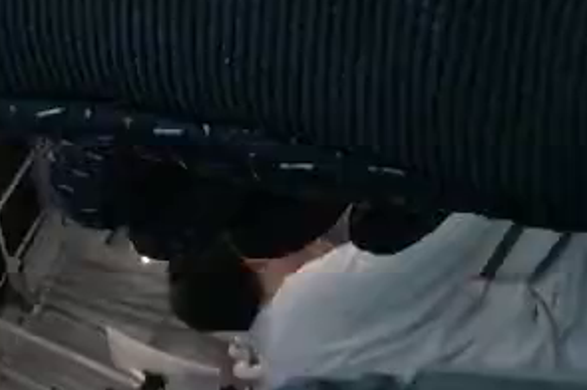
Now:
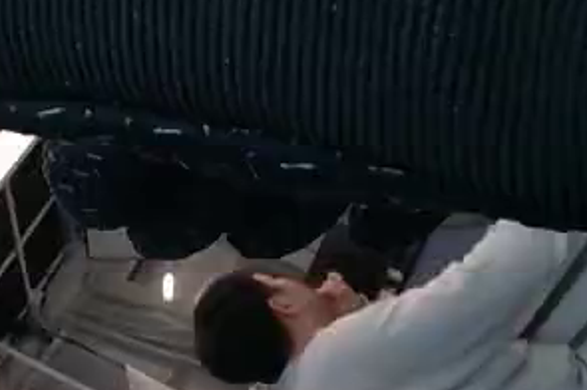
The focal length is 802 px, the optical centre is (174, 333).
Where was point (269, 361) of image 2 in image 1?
[241, 310]
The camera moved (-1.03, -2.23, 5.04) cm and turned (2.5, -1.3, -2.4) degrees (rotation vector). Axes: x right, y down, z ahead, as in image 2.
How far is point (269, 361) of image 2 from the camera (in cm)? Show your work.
In image 1: (241, 310)
Lens distortion: small
Corrected for the turn = (241, 310) rotated by (-2.5, 1.3, 2.4) degrees = (260, 348)
Shift in y = 348 − 361 = -13 px
Pixels from centre = 348 − 333 = 15 px
Depth = (focal length × move down − pixels from centre × move ahead) / shift = (802 × (-2.23) − 15 × 5.04) / (-13) = (-1788.46 − 75.6) / (-13) = -1864.06 / (-13) = 143.4 cm
